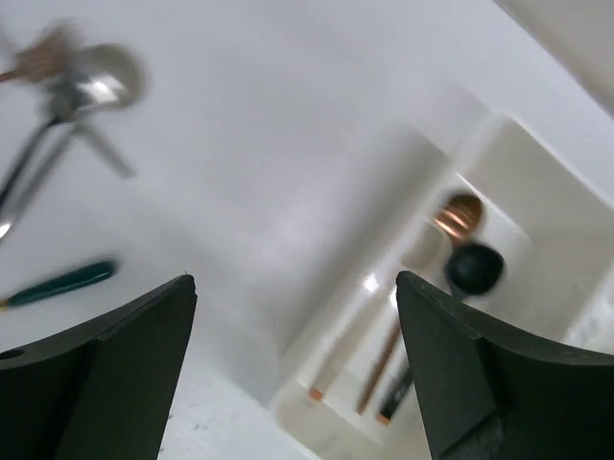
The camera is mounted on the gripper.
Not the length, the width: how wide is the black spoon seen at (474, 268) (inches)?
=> 2.0
